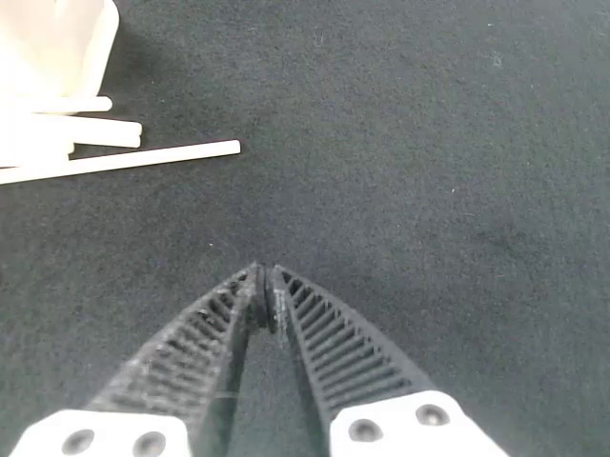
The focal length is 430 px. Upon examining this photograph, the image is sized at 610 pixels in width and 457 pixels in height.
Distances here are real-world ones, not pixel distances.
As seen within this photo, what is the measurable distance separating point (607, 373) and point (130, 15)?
26.8cm

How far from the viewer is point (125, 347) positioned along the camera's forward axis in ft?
0.512

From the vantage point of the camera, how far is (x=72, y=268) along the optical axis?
16.2cm

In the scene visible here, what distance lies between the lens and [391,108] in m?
0.214

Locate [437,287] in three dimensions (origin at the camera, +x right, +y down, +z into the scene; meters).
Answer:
(0.059, 0.028, 0.185)

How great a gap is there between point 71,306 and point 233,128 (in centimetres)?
9.7

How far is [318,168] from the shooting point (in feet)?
0.640

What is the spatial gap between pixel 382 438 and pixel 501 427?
0.122 meters

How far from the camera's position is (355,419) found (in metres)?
0.078

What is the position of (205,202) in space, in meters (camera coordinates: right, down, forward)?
(-0.039, -0.008, 0.180)

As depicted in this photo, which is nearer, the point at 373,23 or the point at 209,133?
the point at 209,133

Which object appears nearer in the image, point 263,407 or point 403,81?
point 263,407

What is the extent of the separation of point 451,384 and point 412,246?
5.8cm

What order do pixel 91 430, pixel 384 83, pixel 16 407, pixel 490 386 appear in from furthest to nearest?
1. pixel 384 83
2. pixel 490 386
3. pixel 16 407
4. pixel 91 430

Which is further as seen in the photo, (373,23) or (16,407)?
(373,23)

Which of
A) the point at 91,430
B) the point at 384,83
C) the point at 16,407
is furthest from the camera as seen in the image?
the point at 384,83

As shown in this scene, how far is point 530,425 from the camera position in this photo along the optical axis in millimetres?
172

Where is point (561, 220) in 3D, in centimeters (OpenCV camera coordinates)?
(12.6, -0.1, 20.9)

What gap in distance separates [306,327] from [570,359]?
13.9 cm

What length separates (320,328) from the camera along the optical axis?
0.108 meters

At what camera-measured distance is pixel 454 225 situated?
0.647 feet

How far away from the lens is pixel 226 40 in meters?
0.210

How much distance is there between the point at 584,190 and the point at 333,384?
19.2 centimetres
